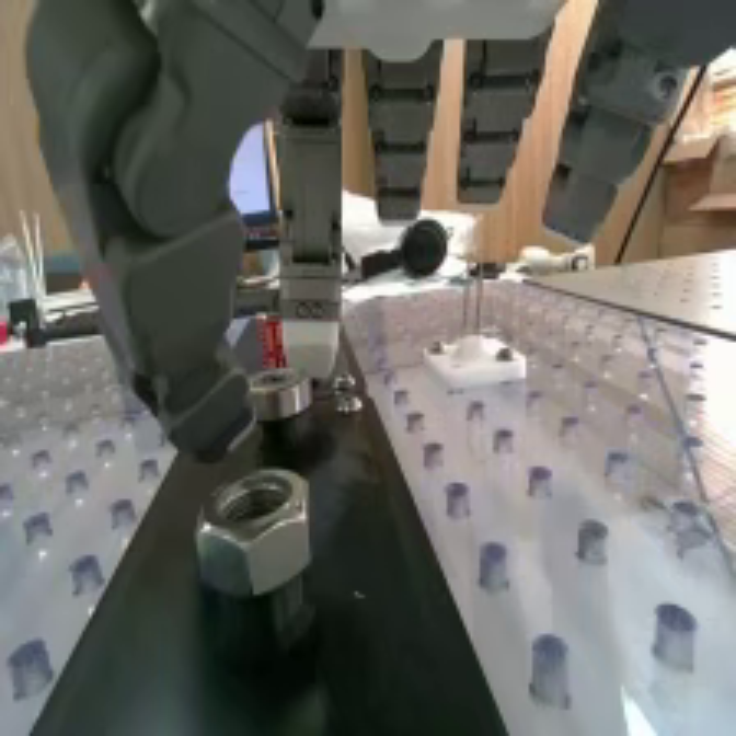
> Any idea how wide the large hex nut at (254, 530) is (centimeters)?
1.8 centimeters.
